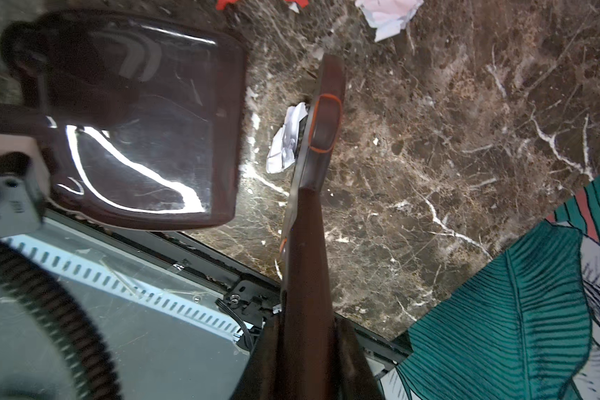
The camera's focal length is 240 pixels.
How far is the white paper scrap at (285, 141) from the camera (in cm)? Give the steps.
Physical size ~ 7.1 cm
Edges: (277, 172), (295, 106)
Apparent size = sqrt((295 - 277)**2 + (172 - 106)**2) = 68 px
Depth = focal length * physical size / apparent size = 240 * 7.1 / 68 = 25.1 cm
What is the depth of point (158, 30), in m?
0.193
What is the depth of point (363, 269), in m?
0.369
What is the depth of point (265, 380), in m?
0.062
